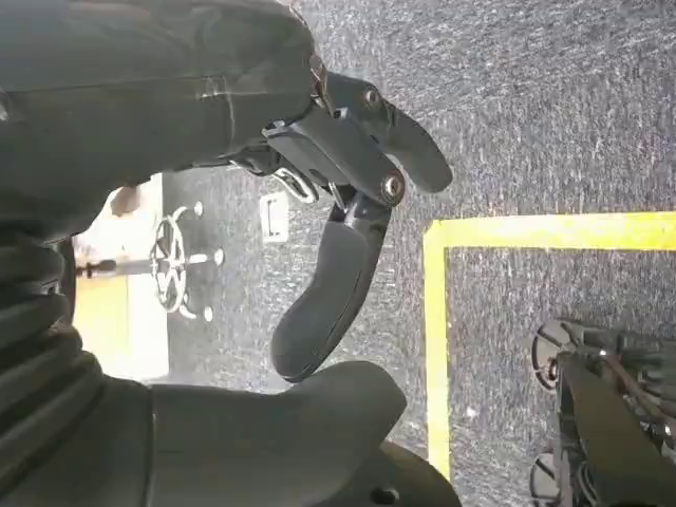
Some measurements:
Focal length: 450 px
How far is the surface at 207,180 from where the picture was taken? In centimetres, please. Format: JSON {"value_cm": 130.4}
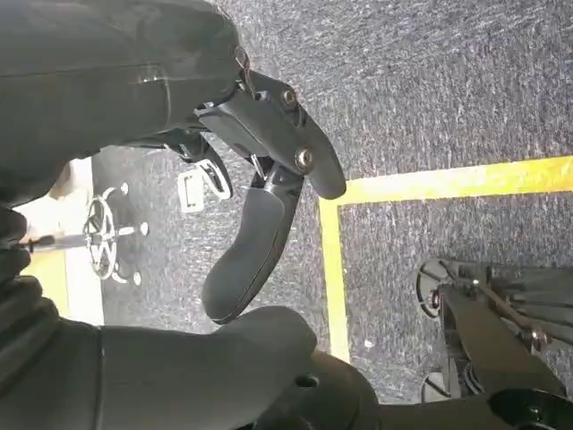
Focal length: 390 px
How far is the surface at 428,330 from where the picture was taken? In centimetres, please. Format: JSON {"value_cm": 61.1}
